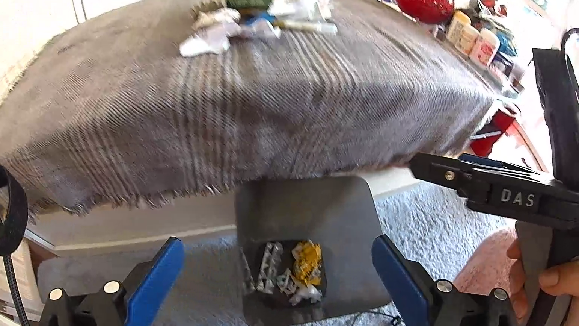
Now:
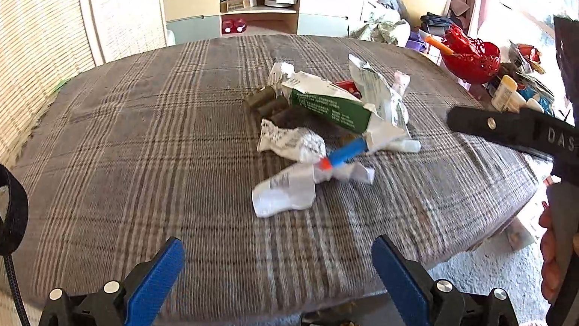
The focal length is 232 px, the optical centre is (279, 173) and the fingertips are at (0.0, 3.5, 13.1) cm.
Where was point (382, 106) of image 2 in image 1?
[298, 2]
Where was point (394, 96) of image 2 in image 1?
out of view
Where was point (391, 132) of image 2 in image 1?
[305, 16]
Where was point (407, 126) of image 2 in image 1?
[327, 19]
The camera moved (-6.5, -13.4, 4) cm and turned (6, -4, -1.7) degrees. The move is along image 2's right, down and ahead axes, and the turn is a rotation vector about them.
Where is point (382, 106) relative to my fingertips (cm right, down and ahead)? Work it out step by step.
Same point in image 1: (298, 2)
Lens distortion: too large to triangulate
Estimated depth ≈ 24.0 cm
Right of the camera ≈ 11.7 cm
Down from the camera ≈ -7.6 cm
Offset = (right, down, depth) - fingertips = (11.7, -7.6, 24.0) - (0.0, 3.5, 13.1) = (11.7, -11.1, 10.9) cm
Between the fingers? no
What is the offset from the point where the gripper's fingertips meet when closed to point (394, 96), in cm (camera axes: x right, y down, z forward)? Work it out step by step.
Same point in image 1: out of view, so can't triangulate
Estimated depth ≈ 23.8 cm
Right of the camera ≈ 13.5 cm
Down from the camera ≈ -9.0 cm
Offset = (right, down, depth) - fingertips = (13.5, -9.0, 23.8) - (0.0, 3.5, 13.1) = (13.5, -12.5, 10.7) cm
Between the fingers? no
